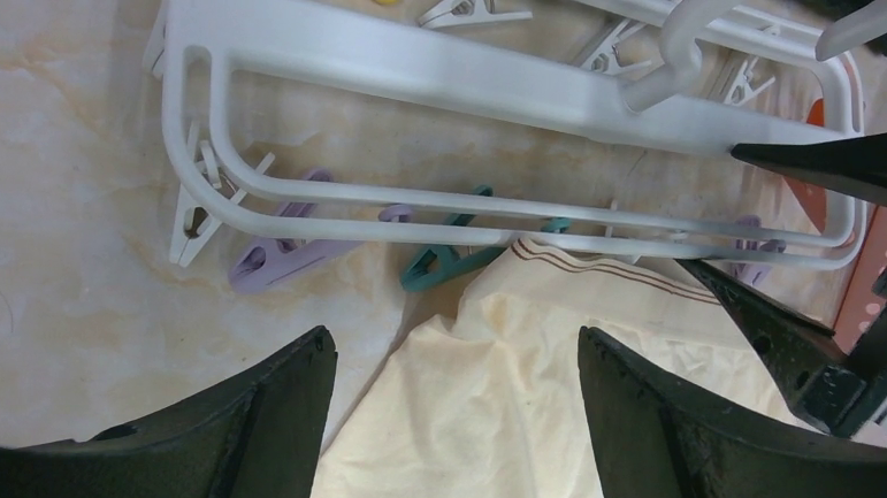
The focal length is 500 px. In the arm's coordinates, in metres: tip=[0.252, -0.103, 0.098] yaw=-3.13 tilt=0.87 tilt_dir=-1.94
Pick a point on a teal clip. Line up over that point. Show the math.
Teal clip: pixel (418, 278)
Spot straight below the gripper: (380, 304)
Error right in the image ≈ 0.013 m
Error up in the image ≈ 0.012 m
Image right, in the arm's axes = (cos(yaw), sin(yaw)) = (cos(-3.13), sin(-3.13)) = (-1.000, -0.012)
Image up, in the arm's axes = (-sin(yaw), cos(yaw)) = (0.012, -1.000)
Move = error right × image right + error up × image up = 0.013 × (-1.000, -0.012) + 0.012 × (0.012, -1.000) = (-0.013, -0.012) m
Goal = tip + move = (0.252, -0.103) + (-0.013, -0.012) = (0.239, -0.115) m
Length of the move = √((-0.013)² + (-0.012)²) = 0.018 m
Already lined up (within 0.02 m)? 0.018 < 0.02, so yes
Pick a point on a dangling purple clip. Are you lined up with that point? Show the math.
Dangling purple clip: pixel (276, 259)
Spot straight below the gripper: (380, 304)
Error right in the image ≈ -0.047 m
Error up in the image ≈ 0.023 m
Image right, in the arm's axes = (cos(yaw), sin(yaw)) = (cos(-3.13), sin(-3.13)) = (-1.000, -0.012)
Image up, in the arm's axes = (-sin(yaw), cos(yaw)) = (0.012, -1.000)
Move = error right × image right + error up × image up = -0.047 × (-1.000, -0.012) + 0.023 × (0.012, -1.000) = (0.047, -0.022) m
Goal = tip + move = (0.252, -0.103) + (0.047, -0.022) = (0.299, -0.125) m
Length of the move = √(0.047² + (-0.022)²) = 0.052 m
Lined up (within 0.02 m)? 0.052 ≥ 0.02, so no
